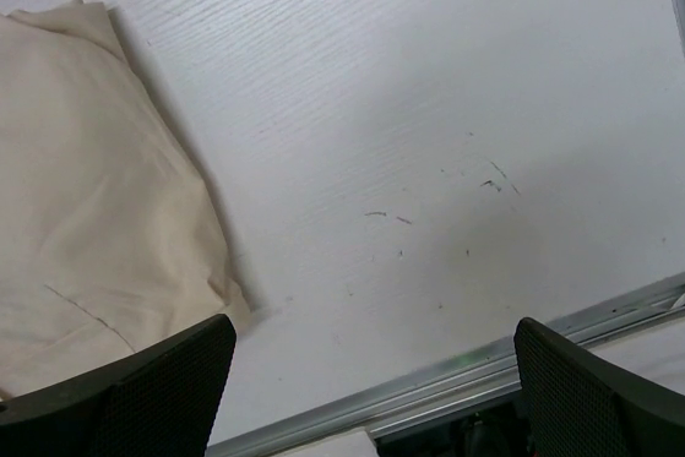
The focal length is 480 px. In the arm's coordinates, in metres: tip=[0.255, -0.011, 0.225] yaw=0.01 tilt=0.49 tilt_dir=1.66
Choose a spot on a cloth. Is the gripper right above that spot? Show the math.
Cloth: pixel (115, 253)
Spot straight below the gripper: (398, 179)
Error right in the image ≈ -0.207 m
Error up in the image ≈ -0.051 m
Image right, in the arm's axes = (cos(yaw), sin(yaw)) = (cos(0.01), sin(0.01)) = (1.000, 0.010)
Image up, in the arm's axes = (-sin(yaw), cos(yaw)) = (-0.010, 1.000)
Move = error right × image right + error up × image up = -0.207 × (1.000, 0.010) + (-0.051) × (-0.010, 1.000) = (-0.206, -0.053) m
New position = tip + move = (0.255, -0.011) + (-0.206, -0.053) = (0.049, -0.064) m
Length of the move = √((-0.206)² + (-0.053)²) = 0.213 m
Lined up (within 0.02 m)? 0.213 ≥ 0.02, so no
